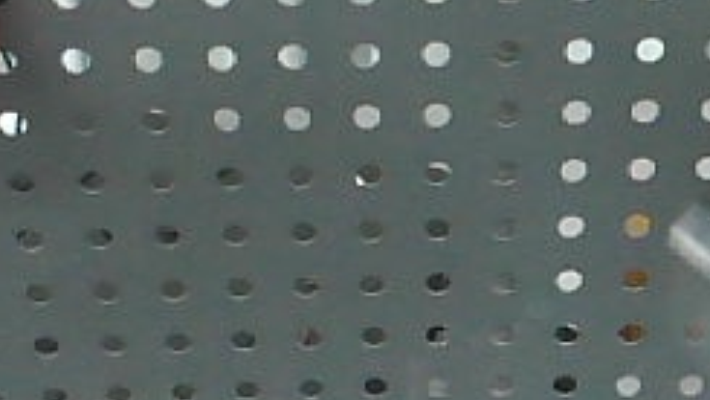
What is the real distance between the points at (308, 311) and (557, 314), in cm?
6.1
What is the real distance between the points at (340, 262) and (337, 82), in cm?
4.9
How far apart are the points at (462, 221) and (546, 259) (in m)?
0.023
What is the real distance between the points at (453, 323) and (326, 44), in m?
0.081
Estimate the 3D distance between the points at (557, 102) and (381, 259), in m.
0.059
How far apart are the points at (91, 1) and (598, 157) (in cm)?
11.9
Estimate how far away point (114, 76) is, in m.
0.313
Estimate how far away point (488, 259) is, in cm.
34.1
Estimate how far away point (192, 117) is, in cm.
32.0
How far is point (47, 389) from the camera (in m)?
0.353
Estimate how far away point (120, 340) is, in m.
0.347
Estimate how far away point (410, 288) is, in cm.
34.4
